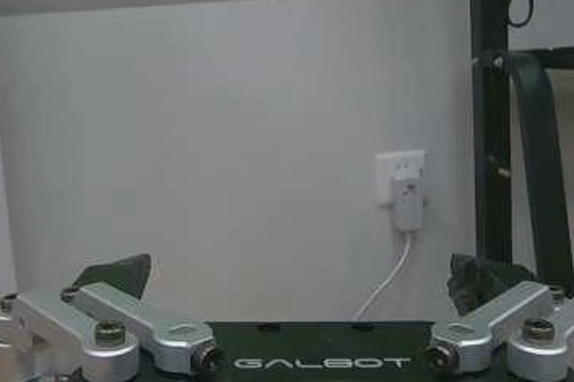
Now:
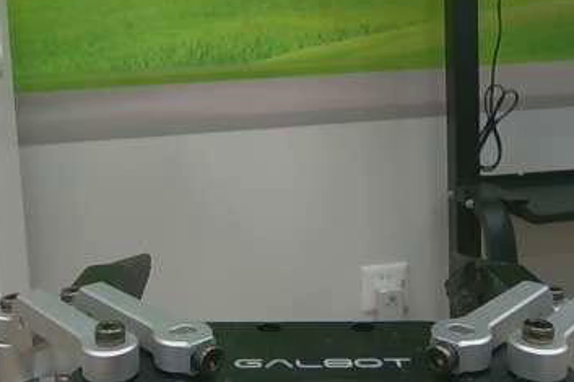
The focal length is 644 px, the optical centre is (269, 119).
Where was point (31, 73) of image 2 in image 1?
out of view
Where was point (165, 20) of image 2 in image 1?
out of view
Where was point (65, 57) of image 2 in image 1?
out of view
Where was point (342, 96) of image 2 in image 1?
out of view
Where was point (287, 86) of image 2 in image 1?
out of view
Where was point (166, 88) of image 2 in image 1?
out of view
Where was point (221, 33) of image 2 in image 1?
out of view
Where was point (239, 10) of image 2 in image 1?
out of view
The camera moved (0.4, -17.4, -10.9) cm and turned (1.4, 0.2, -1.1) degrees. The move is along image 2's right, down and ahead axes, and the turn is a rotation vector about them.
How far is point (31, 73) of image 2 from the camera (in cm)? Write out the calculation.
In image 1: out of view, so can't triangulate
Estimated depth ~ 101.3 cm
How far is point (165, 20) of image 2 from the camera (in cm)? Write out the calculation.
In image 1: out of view, so can't triangulate
Estimated depth ~ 103.7 cm
